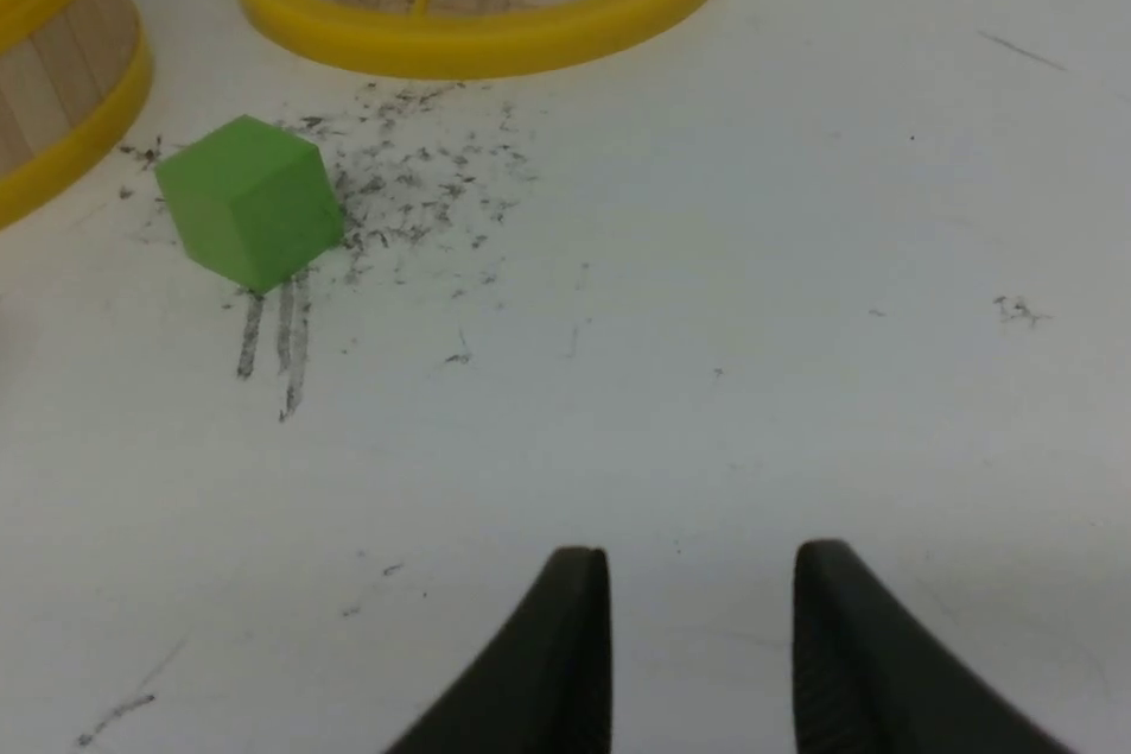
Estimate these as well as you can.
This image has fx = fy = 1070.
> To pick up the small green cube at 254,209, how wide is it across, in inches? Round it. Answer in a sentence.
The real-world width of the small green cube at 254,209 is close to 2 inches.
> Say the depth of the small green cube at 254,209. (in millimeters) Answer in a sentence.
In this image, the depth of the small green cube at 254,209 is roughly 313 millimeters.
